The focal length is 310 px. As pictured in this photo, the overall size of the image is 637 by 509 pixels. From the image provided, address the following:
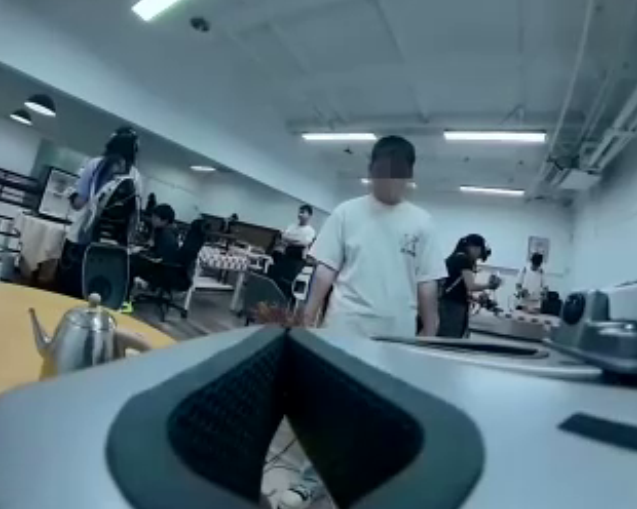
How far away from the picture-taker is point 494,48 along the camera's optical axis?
2.90 meters

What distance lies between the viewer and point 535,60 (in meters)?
2.91

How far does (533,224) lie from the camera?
589.9 cm

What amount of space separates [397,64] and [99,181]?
380.5 centimetres

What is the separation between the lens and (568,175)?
4.29 metres

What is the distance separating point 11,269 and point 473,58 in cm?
574.7

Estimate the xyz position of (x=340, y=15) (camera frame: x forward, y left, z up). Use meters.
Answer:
(2.841, -0.312, 2.679)

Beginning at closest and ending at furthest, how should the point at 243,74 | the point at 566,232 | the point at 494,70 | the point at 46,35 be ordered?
the point at 46,35, the point at 494,70, the point at 243,74, the point at 566,232

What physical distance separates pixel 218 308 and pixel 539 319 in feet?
14.05

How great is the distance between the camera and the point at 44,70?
7.248ft

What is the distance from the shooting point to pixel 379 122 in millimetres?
5243

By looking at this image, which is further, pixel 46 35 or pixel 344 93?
pixel 344 93

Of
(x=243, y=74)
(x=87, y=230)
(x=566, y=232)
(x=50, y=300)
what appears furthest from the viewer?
(x=566, y=232)

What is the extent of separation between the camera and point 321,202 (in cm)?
630.1

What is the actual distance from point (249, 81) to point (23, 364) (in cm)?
513.2

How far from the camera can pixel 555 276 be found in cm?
582.9

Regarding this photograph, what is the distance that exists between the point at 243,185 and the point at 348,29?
428.9 cm

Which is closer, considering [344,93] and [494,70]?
[494,70]

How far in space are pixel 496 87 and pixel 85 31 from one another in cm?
544.8

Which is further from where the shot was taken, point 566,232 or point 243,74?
point 566,232

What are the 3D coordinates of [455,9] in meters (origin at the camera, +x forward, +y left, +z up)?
(2.460, -1.516, 2.445)

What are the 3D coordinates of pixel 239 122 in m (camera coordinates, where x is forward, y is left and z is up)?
(4.992, 1.394, 2.323)

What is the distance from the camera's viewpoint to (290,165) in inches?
258.43
